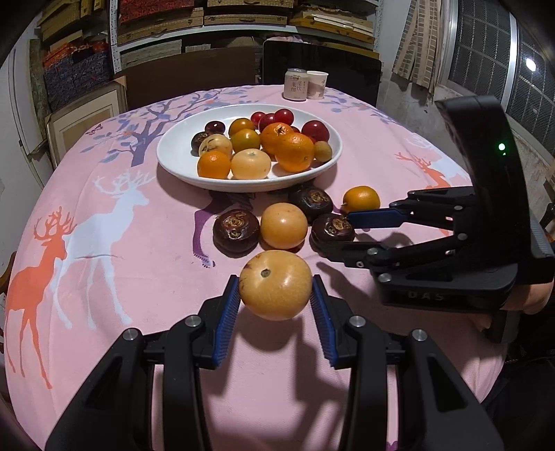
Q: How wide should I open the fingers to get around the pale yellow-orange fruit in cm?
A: 3.9
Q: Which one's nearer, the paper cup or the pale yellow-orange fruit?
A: pale yellow-orange fruit
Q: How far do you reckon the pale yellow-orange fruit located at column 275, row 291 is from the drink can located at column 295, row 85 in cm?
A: 55.7
